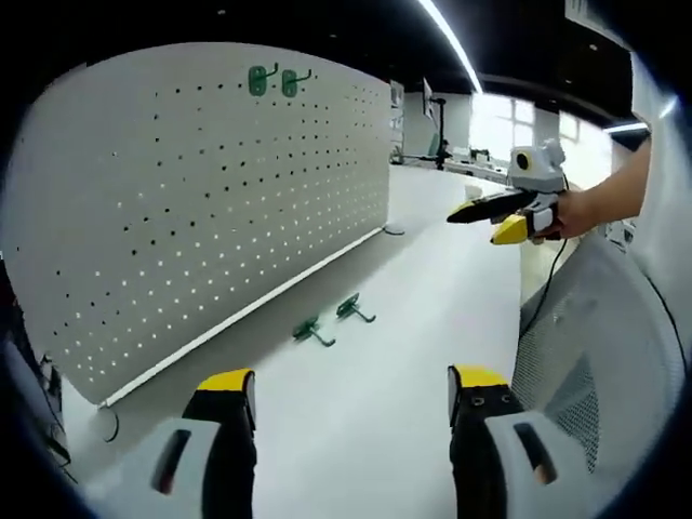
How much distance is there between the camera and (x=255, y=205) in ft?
0.90

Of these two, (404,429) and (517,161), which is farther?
(517,161)

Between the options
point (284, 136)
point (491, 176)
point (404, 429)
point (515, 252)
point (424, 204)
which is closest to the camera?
point (404, 429)

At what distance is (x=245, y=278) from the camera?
0.29m

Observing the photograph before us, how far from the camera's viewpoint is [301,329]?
0.27 metres

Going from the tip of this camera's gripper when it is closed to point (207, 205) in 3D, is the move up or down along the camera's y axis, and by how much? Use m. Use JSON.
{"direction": "up", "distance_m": 0.117}

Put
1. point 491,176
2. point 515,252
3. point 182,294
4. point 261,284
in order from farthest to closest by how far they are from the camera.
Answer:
point 491,176 → point 515,252 → point 261,284 → point 182,294

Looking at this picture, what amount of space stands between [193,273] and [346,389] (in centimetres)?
21.9

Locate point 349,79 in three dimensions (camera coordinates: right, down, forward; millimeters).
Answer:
(0, -331, 310)

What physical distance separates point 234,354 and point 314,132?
1.088 ft

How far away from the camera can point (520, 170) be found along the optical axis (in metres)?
0.23

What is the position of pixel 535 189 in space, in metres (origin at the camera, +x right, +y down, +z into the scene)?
(0.249, -0.100, 0.217)

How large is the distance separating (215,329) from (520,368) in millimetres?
412

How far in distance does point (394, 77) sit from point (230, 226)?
536.0 centimetres

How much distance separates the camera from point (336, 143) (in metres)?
0.35

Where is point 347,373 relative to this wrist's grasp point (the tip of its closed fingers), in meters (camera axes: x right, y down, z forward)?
(0.000, 0.068, 0.106)

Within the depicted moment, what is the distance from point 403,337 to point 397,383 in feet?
0.22

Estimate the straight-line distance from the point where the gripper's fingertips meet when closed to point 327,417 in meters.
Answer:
0.12

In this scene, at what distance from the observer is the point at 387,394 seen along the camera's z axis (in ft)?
0.68

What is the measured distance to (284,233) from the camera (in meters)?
0.33

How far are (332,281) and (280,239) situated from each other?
11.3 cm

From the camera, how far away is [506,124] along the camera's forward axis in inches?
142.93

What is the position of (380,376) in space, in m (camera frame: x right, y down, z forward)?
(0.033, 0.121, 0.225)

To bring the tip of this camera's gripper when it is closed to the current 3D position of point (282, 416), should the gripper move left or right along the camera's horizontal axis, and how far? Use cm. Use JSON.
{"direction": "left", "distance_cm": 6.3}

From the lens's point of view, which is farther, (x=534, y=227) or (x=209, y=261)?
(x=209, y=261)

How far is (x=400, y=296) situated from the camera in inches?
13.55

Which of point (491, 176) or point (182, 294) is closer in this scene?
point (182, 294)
